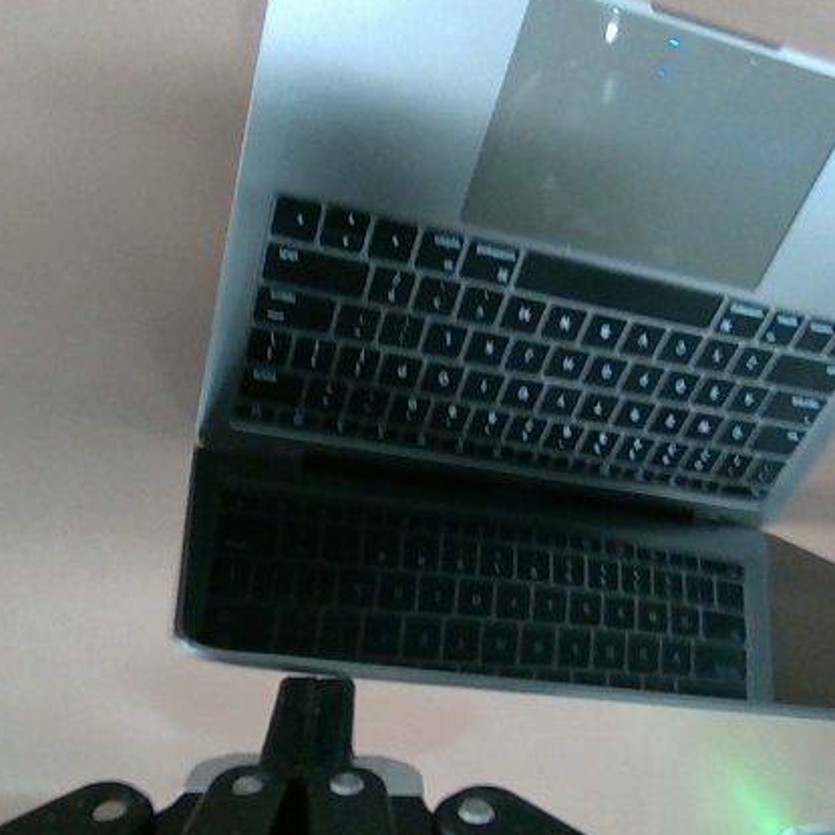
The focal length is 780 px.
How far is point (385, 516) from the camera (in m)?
0.351
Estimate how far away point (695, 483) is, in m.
0.390
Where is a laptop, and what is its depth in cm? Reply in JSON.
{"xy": [580, 254], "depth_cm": 31.3}
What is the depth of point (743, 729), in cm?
52.8
